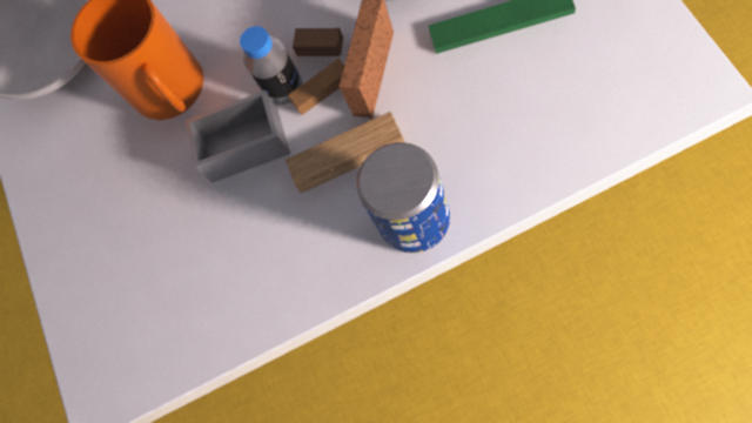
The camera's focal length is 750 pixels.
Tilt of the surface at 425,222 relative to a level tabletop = 90°
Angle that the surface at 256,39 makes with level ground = 0°
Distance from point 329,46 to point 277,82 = 77 mm
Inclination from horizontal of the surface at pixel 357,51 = 0°
